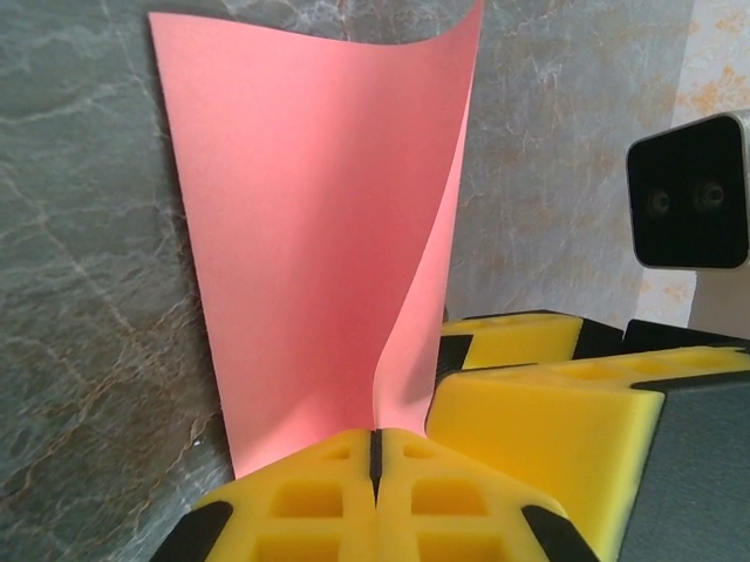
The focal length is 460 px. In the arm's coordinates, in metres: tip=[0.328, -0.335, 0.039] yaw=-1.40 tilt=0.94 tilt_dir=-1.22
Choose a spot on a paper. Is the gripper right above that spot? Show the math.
Paper: at (305, 234)
Where the gripper would land: (302, 417)
Error right in the image ≈ 0.006 m
Error up in the image ≈ 0.042 m
Image right, in the arm's axes = (cos(yaw), sin(yaw)) = (cos(-1.40), sin(-1.40)) = (0.170, -0.985)
Image up, in the arm's axes = (-sin(yaw), cos(yaw)) = (0.985, 0.170)
Move = error right × image right + error up × image up = 0.006 × (0.170, -0.985) + 0.042 × (0.985, 0.170) = (0.042, 0.001) m
Goal = tip + move = (0.328, -0.335) + (0.042, 0.001) = (0.370, -0.334) m
Length of the move = √(0.042² + 0.001²) = 0.042 m
Lined up (within 0.02 m)? 0.042 ≥ 0.02, so no
